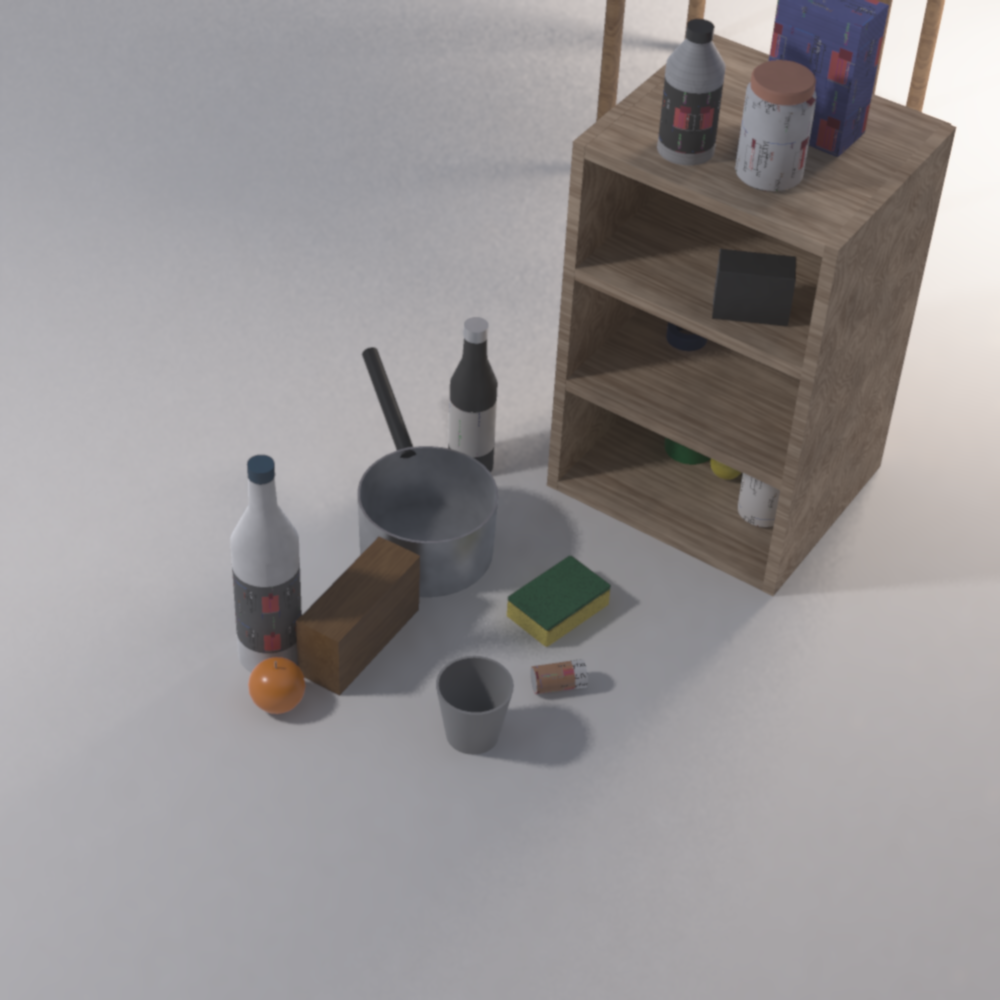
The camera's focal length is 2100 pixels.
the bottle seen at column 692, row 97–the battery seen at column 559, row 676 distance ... 0.67 m
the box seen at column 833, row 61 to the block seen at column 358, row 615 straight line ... 0.80 m
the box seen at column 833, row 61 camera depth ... 2.26 m
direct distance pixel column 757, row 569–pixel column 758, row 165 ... 0.55 m
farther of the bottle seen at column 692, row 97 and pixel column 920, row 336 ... pixel column 920, row 336
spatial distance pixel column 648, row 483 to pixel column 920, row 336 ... 0.52 m
